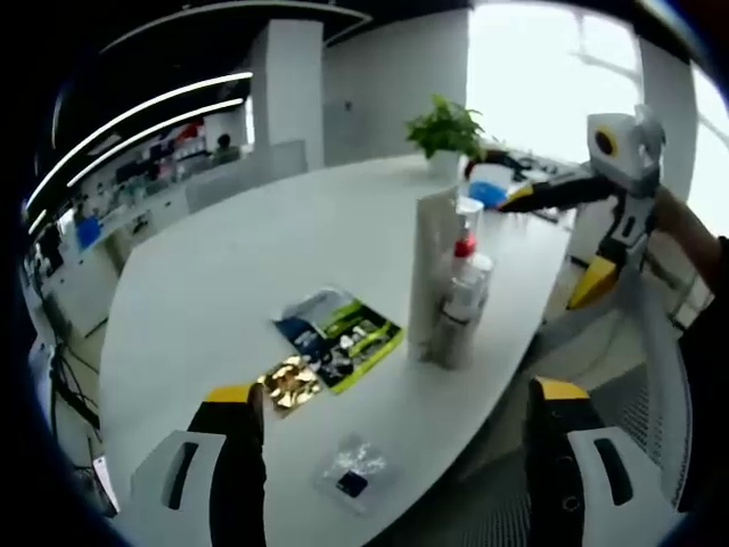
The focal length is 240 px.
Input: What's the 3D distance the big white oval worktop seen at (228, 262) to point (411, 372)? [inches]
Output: ~17.3 inches
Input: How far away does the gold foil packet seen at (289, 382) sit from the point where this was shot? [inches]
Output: Estimated at 9.5 inches.
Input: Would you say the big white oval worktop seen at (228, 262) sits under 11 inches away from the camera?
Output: no
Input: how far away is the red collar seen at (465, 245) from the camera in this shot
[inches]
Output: 8.8 inches from the camera.
